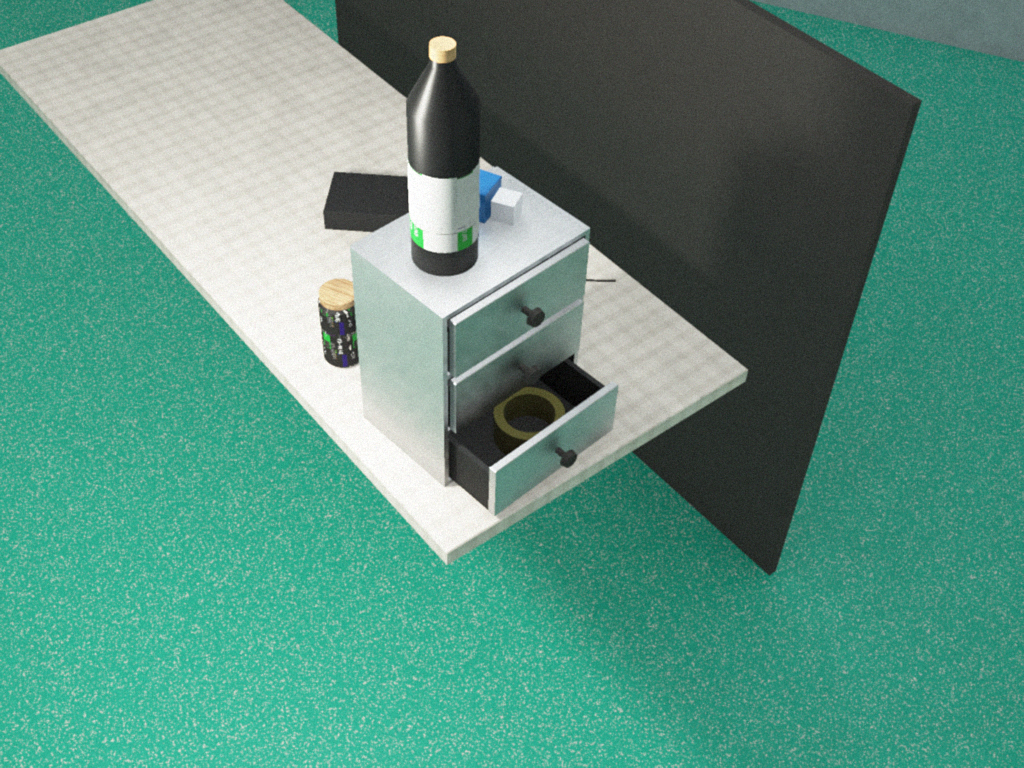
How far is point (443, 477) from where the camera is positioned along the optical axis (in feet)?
5.869

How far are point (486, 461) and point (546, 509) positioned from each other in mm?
923

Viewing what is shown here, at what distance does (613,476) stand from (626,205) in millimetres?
653

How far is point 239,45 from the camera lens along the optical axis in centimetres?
259.4

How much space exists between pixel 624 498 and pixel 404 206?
91.0cm

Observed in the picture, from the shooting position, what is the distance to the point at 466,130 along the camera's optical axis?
4.816 ft

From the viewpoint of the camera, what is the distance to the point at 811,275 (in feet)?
6.948

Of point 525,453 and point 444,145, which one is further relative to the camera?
point 525,453

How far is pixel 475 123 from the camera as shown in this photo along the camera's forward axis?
4.841ft

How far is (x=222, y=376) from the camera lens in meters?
2.973

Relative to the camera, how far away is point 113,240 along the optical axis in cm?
330.1

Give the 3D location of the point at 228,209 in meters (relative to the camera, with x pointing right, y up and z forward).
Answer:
(-0.501, 0.308, 2.224)

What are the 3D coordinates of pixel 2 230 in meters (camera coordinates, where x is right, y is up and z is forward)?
(-1.342, 0.404, 3.316)

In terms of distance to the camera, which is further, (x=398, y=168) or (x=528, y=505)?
(x=398, y=168)

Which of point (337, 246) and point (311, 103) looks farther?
point (311, 103)

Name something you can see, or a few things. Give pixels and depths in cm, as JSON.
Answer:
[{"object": "box", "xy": [365, 201], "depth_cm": 218.7}, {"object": "cube", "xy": [506, 206], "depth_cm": 167.3}]

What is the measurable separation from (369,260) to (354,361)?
34.7 cm

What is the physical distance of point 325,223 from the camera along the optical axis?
2184 mm
